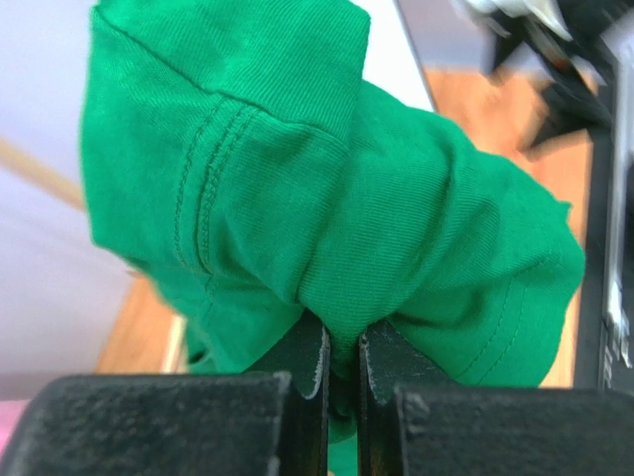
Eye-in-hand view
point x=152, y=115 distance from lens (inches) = 4
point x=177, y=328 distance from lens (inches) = 26
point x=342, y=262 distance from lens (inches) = 4
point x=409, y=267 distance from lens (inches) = 4
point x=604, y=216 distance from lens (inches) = 23
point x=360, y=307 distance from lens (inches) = 4
